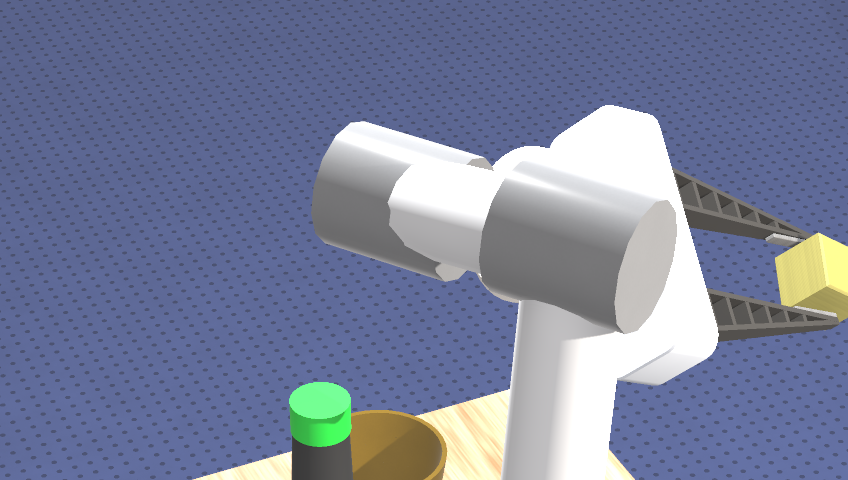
| farther from lens, the spot at pixel (711, 51) or the spot at pixel (652, 342) | the spot at pixel (711, 51) |
| distance from camera to the block at (815, 275) | 142 cm |
| greater camera distance (the spot at pixel (373, 435), the spot at pixel (261, 363)) | the spot at pixel (261, 363) |
